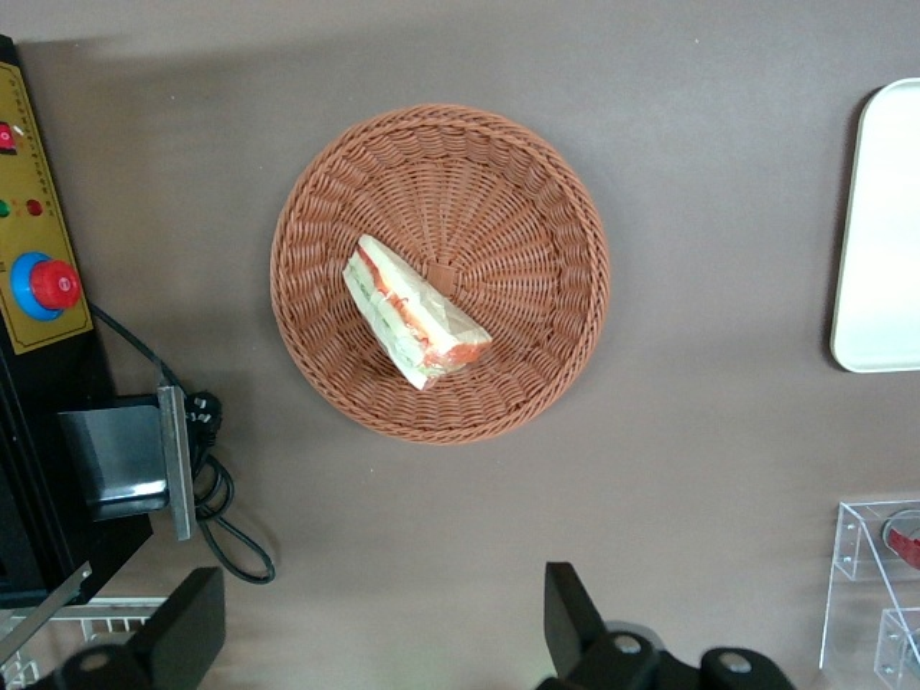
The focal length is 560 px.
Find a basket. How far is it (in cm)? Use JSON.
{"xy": [462, 190], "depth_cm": 50.7}
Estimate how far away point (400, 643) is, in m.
0.649
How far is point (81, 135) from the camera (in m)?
0.505
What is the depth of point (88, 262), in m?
0.535
